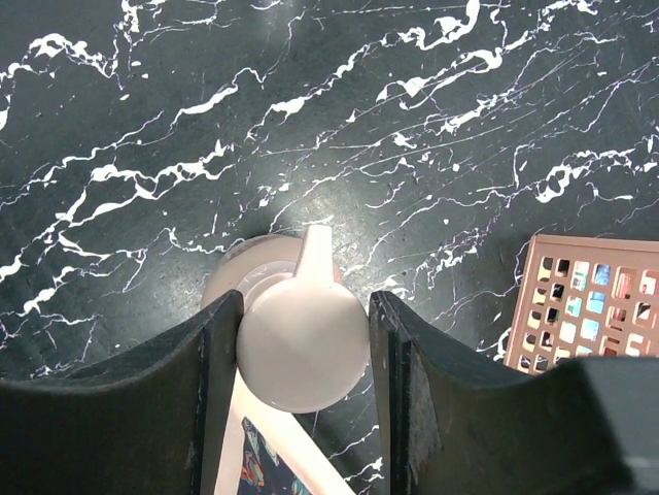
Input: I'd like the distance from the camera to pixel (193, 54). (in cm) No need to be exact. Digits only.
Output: 33
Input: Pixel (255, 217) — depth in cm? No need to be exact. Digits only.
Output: 35
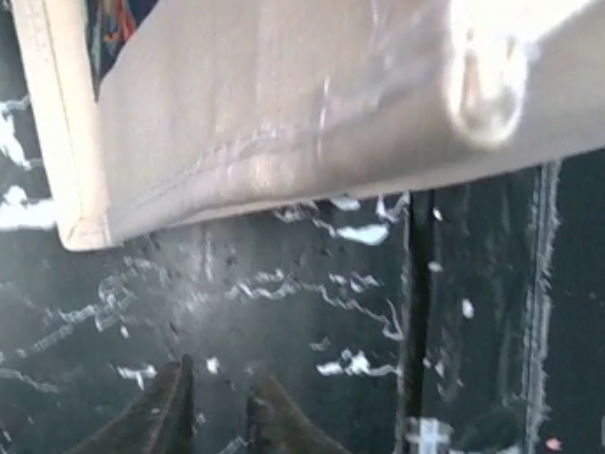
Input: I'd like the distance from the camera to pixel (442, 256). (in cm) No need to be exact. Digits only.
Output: 36
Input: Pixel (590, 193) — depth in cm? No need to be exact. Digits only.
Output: 39
